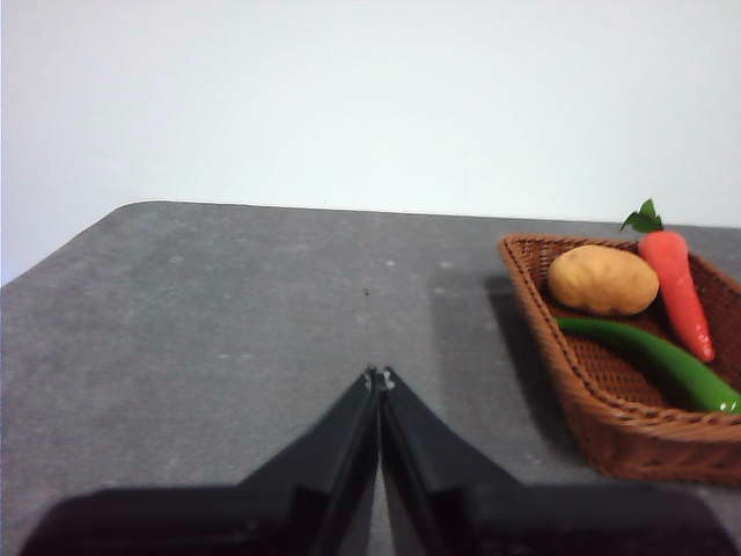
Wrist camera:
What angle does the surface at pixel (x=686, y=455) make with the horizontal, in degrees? 67
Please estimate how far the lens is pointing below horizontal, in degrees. 24
